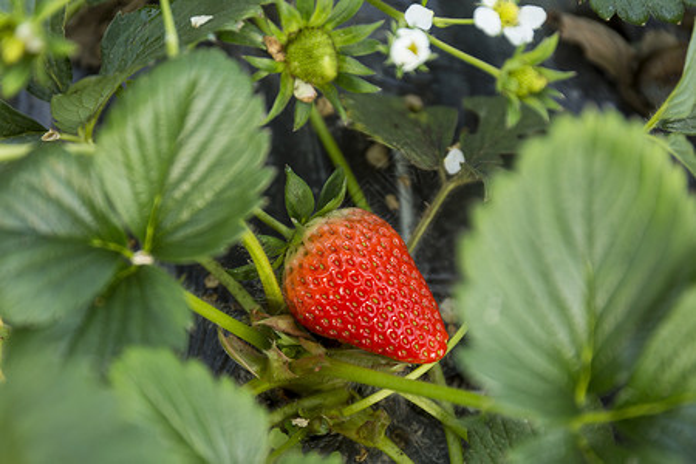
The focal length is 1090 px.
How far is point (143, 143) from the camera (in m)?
0.23
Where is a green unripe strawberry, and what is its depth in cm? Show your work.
Location: (313, 56)
Opposite edges: (297, 33), (328, 81)
Size in pixels = √((328 − 297)² + (81 − 33)²) = 57 px
Actual size ≈ 1.5 cm
Distance = focal length × actual size ÷ size in pixels = 1090 × 1.5 ÷ 57 = 28.7 cm
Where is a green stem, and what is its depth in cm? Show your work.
Location: (404, 384)
Opposite edges: (317, 365), (492, 404)
Size in pixels = √((492 − 317)² + (404 − 365)²) = 179 px
Actual size ≈ 4.2 cm
Distance = focal length × actual size ÷ size in pixels = 1090 × 4.2 ÷ 179 = 25.6 cm
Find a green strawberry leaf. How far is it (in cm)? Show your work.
Location: (186, 156)
Opposite edges: (170, 260), (200, 51)
Size in pixels = √((200 − 170)² + (260 − 51)²) = 211 px
Actual size ≈ 4.5 cm
Distance = focal length × actual size ÷ size in pixels = 1090 × 4.5 ÷ 211 = 23.2 cm
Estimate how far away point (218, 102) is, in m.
0.23
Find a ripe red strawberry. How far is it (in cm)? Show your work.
Location: (362, 288)
Opposite edges: (302, 237), (441, 356)
Size in pixels = √((441 − 302)² + (356 − 237)²) = 183 px
Actual size ≈ 4.7 cm
Distance = focal length × actual size ÷ size in pixels = 1090 × 4.7 ÷ 183 = 28.0 cm
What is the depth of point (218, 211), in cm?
23.1
